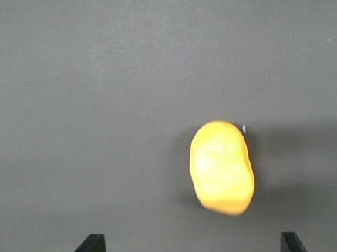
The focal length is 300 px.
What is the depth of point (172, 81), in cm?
30.7
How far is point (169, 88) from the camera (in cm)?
30.8
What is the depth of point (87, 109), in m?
0.31
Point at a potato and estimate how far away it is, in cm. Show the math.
Position in the image: (222, 167)
Edge pixels: (209, 122), (232, 215)
Size in pixels = √((232 - 209)² + (215 - 122)²) = 96 px
Actual size ≈ 9.3 cm
Depth = focal length × actual size / size in pixels = 300 × 9.3 / 96 = 29.1 cm
